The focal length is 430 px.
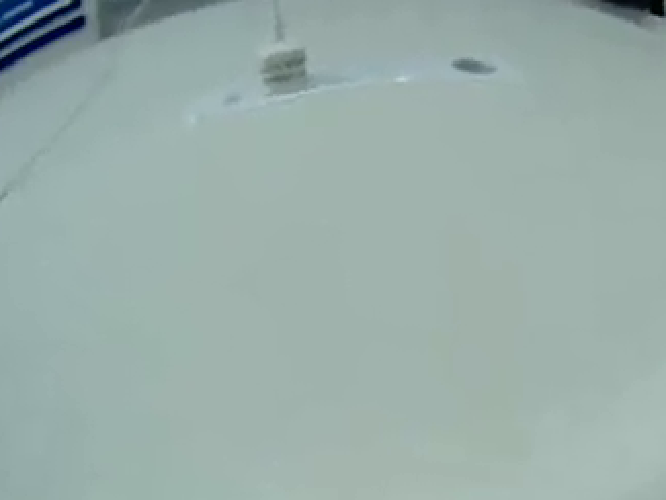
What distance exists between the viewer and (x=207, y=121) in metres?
0.321

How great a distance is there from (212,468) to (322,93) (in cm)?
28.4

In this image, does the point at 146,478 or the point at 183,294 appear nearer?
the point at 146,478

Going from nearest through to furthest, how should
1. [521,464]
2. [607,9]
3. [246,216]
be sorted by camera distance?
[521,464]
[246,216]
[607,9]

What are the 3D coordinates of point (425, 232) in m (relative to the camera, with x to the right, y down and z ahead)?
(0.043, -0.009, 0.204)

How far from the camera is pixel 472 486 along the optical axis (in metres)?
0.117

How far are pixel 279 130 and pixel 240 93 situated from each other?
0.093m

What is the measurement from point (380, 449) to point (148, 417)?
90 millimetres

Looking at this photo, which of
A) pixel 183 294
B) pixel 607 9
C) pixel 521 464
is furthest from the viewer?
pixel 607 9

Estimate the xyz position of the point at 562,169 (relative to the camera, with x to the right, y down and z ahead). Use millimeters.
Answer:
(137, -55, 240)

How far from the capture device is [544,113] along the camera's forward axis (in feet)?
0.974

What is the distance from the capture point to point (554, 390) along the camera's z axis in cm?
13.7

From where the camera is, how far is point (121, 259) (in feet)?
0.713

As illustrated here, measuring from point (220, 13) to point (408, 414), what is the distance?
768 mm

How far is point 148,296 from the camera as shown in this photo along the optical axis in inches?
7.68

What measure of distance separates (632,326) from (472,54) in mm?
343

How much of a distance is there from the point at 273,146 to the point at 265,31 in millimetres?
329

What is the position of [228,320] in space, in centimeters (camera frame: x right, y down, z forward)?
(-4.5, 2.8, 17.8)

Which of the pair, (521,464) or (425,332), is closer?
(521,464)

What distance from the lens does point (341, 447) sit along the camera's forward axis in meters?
0.133

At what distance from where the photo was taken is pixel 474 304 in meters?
0.170

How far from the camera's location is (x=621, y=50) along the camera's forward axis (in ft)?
1.574

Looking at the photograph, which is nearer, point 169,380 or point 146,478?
point 146,478
